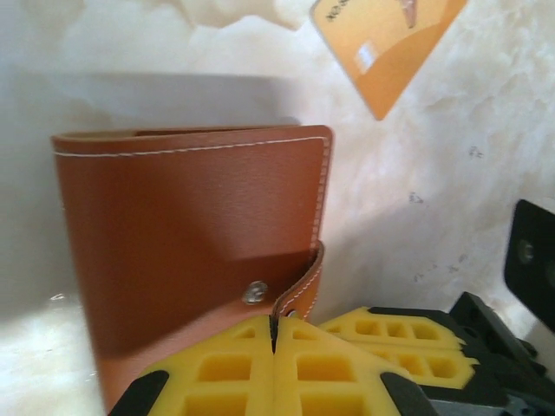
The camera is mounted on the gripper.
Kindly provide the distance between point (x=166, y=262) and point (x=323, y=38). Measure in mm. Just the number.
89

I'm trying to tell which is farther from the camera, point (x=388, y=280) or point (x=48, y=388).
point (x=388, y=280)

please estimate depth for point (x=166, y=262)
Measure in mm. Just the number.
88

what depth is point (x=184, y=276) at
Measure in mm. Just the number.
93

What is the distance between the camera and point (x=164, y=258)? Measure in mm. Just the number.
87

